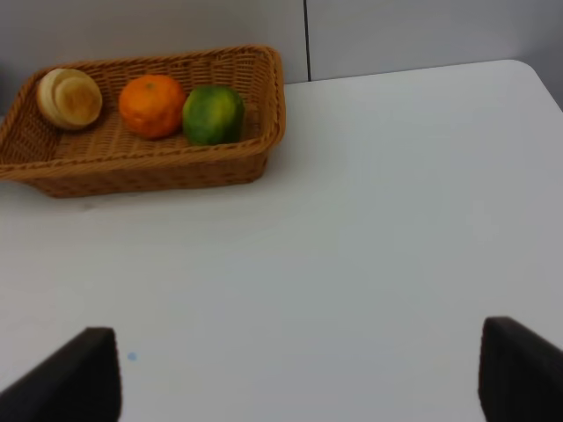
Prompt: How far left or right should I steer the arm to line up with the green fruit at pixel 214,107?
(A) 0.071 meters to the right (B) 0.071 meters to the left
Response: B

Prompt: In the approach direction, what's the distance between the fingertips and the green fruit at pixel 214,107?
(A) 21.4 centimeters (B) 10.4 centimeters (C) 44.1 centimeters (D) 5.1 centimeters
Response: C

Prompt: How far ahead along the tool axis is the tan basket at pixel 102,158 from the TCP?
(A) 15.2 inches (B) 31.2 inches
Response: A

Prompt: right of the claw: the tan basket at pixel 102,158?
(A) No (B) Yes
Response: A

